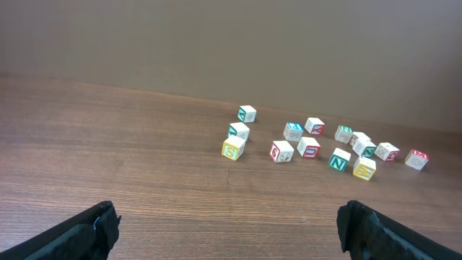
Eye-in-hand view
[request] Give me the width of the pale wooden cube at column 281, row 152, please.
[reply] approximately 4.1cm
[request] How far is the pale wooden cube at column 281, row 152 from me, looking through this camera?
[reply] approximately 41.7cm
